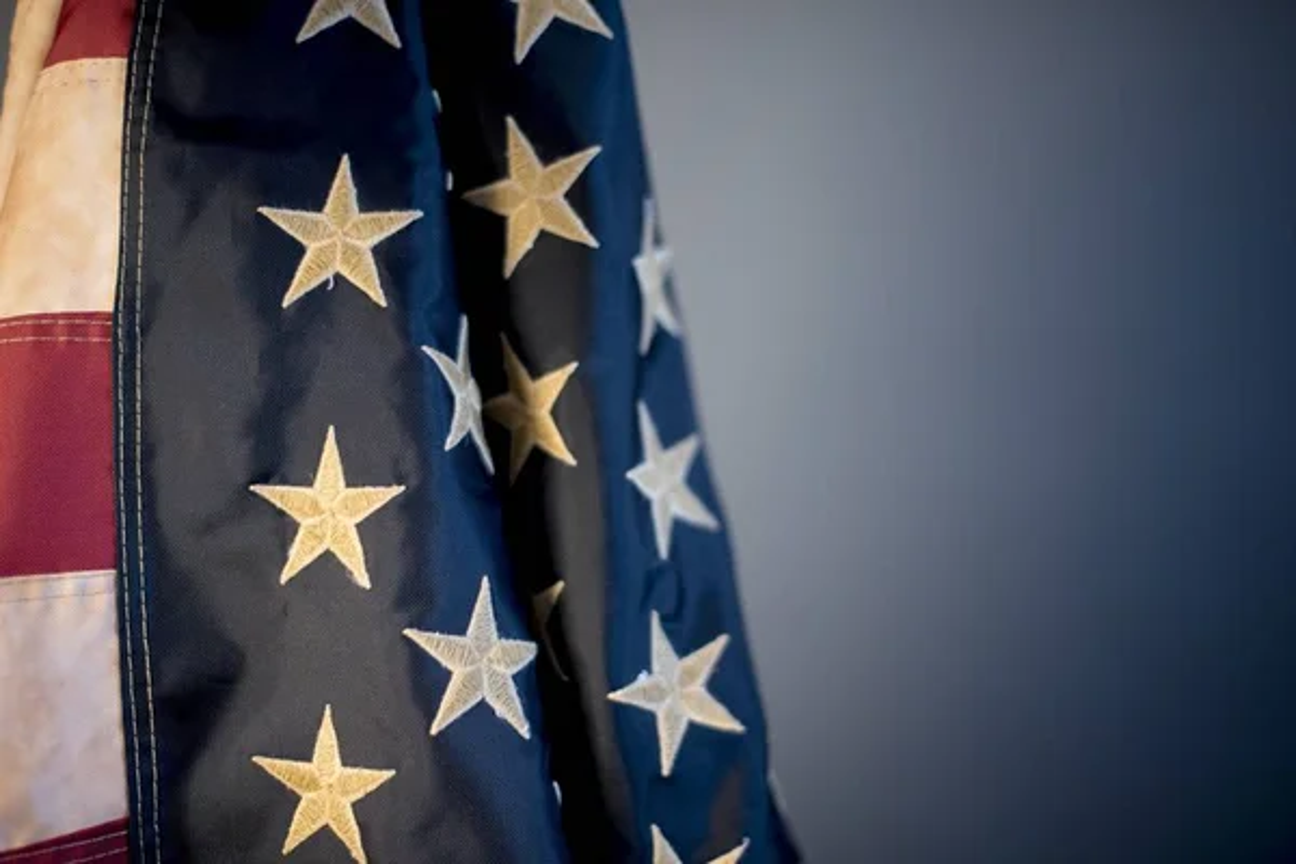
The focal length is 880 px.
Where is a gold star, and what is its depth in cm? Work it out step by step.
Pixel: (329, 515)
Endpoints: (322, 554), (331, 426)
Apparent size = sqrt((331 - 322)**2 + (554 - 426)**2) = 128 px
True size ~ 3.4 cm
Depth = focal length * true size / apparent size = 880 * 3.4 / 128 = 23.4 cm
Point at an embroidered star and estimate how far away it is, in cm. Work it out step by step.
Pixel: (679, 692)
Endpoints: (655, 612), (668, 776)
Apparent size = sqrt((668 - 655)**2 + (776 - 612)**2) = 165 px
True size ~ 5.3 cm
Depth = focal length * true size / apparent size = 880 * 5.3 / 165 = 28.3 cm
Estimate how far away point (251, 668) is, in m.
0.233
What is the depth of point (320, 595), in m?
0.234
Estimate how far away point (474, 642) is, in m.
0.240
